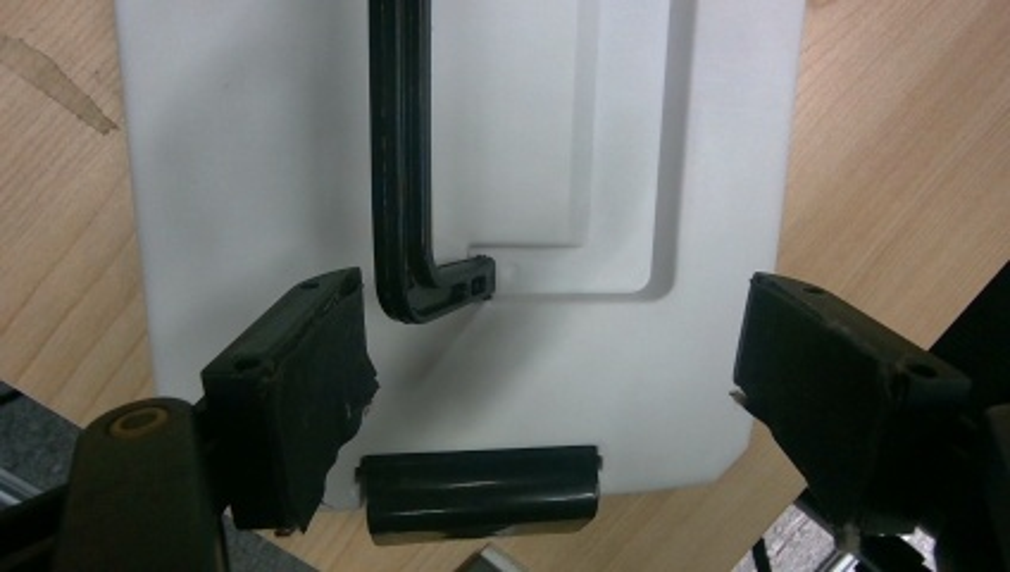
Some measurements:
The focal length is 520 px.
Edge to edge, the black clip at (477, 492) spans 2.6 cm.
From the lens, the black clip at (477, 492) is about 14.8 cm away.
